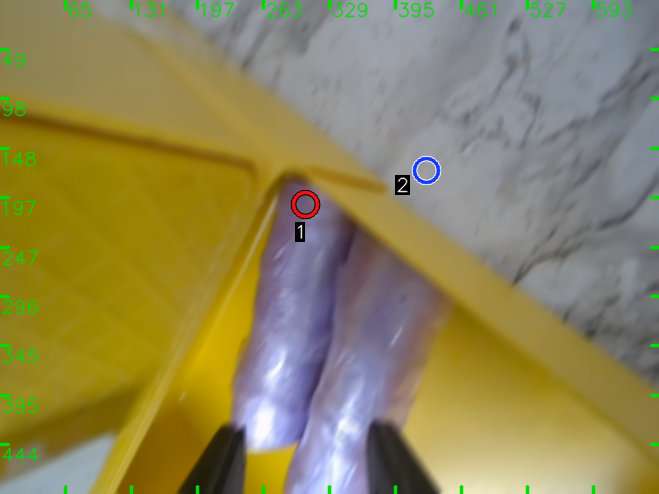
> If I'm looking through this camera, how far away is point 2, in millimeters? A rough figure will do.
139
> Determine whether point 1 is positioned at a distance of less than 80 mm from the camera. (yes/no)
No.
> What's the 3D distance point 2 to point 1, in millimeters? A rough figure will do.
50
